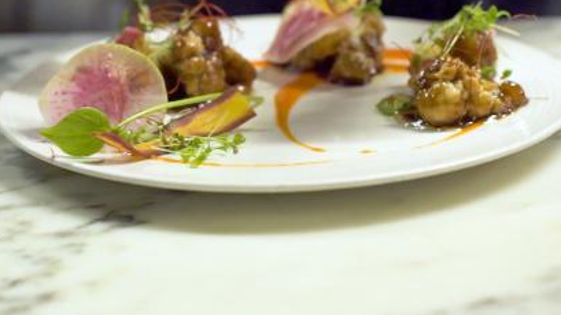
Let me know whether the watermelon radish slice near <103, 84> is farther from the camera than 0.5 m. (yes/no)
Yes.

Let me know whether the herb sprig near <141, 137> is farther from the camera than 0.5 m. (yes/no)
Yes.

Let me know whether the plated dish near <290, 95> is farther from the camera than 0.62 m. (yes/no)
Yes.

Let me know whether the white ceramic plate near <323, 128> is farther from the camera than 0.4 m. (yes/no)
Yes.

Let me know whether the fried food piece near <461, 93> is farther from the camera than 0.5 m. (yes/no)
Yes.

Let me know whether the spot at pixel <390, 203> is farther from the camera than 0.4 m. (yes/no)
Yes.

